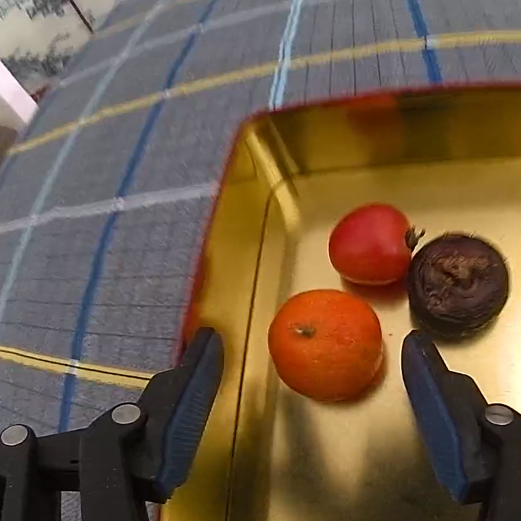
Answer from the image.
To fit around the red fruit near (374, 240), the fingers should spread 3 cm.
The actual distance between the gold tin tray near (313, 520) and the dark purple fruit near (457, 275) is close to 10 cm.
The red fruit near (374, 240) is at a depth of 15 cm.
